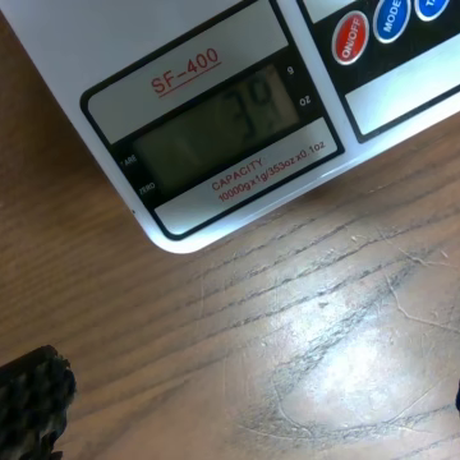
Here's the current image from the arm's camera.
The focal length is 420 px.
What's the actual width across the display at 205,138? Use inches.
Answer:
It's about 0.8 inches across.
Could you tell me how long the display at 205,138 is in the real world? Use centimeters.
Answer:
It's about 5.1 centimeters long.
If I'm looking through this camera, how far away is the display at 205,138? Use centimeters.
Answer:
That's 13.5 centimeters.
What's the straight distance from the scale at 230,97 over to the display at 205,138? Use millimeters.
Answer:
15 millimeters
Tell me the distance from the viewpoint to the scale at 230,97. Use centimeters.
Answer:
It's roughly 13.2 centimeters from the lens.
